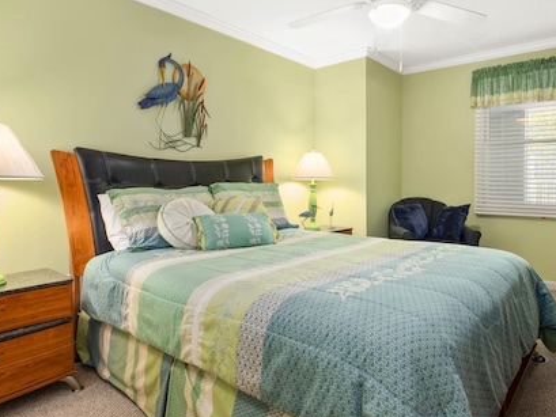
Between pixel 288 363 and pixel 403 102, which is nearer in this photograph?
pixel 288 363

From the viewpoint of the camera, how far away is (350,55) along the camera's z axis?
4.15 m

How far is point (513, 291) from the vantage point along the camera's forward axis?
168cm

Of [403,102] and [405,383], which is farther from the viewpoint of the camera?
[403,102]

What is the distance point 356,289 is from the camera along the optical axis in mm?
1453

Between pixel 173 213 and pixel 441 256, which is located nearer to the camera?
pixel 441 256

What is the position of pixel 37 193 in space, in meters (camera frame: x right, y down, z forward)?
(-1.49, -0.10, 2.70)

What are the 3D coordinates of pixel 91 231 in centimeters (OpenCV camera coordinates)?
(-119, 15, 275)

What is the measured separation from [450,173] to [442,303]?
347 cm

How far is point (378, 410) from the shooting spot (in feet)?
3.24

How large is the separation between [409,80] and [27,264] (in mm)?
4230

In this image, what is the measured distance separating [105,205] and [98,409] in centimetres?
122

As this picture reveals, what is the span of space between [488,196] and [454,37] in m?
1.76

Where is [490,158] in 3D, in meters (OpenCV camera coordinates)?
(2.39, -0.57, 3.99)

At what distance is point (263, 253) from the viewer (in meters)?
2.33

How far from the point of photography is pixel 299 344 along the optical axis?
1229mm

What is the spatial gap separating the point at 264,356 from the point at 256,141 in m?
2.85

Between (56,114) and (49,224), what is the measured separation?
0.71m

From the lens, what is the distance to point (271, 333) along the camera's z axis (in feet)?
4.35

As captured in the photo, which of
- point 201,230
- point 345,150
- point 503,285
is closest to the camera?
point 503,285

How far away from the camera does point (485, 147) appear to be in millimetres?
3999

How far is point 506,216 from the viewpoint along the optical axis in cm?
392

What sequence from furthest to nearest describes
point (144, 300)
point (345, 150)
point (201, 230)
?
1. point (345, 150)
2. point (201, 230)
3. point (144, 300)
